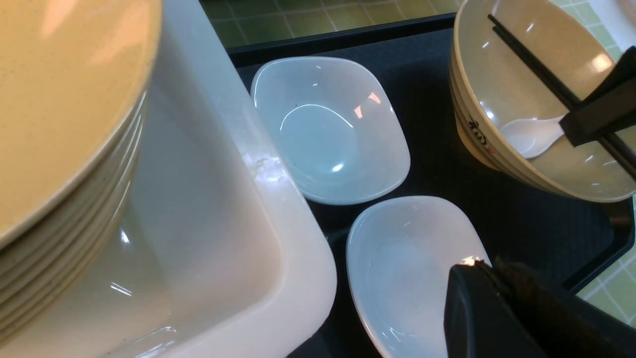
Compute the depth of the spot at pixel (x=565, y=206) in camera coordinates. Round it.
18 inches
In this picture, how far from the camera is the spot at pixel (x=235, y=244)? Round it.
7 inches
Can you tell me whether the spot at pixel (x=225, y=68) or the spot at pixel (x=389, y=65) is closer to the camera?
the spot at pixel (x=225, y=68)
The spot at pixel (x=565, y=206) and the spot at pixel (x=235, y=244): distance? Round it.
15 inches
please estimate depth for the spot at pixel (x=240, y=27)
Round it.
15 inches
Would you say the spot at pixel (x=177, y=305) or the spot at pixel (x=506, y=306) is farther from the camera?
the spot at pixel (x=177, y=305)
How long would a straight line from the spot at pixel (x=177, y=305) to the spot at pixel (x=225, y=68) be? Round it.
6 inches
